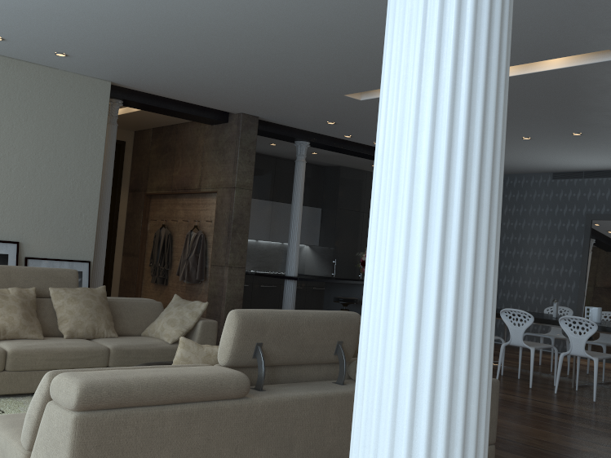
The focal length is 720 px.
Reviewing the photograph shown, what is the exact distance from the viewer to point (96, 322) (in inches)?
241

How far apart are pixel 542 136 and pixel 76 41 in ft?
18.8

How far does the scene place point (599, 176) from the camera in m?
11.6

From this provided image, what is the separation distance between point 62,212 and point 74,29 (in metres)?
2.27

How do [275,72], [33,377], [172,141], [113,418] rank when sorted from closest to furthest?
[113,418] → [33,377] → [275,72] → [172,141]

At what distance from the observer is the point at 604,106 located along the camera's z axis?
729cm

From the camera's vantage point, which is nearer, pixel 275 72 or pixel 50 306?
pixel 50 306

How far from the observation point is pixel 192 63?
7.00 meters

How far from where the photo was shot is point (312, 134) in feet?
34.2

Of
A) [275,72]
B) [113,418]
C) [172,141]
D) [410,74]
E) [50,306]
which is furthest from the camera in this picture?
[172,141]

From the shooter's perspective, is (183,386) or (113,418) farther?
(183,386)

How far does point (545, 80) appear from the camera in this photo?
257 inches

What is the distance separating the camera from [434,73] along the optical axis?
0.88m

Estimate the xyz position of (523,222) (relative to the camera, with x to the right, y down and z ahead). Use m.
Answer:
(3.78, -0.11, 12.47)

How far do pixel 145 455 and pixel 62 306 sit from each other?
3.61 meters

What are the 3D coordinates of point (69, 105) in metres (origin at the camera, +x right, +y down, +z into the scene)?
(-2.53, -1.33, 7.81)

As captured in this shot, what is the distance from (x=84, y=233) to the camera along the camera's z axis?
26.1ft

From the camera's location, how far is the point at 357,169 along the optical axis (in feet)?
45.2

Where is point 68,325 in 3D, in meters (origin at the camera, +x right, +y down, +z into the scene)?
(-1.94, 0.79, 6.00)

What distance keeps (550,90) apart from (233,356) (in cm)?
488

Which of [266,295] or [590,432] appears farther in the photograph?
[266,295]

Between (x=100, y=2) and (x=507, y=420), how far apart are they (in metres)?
4.62

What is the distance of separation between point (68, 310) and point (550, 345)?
516cm
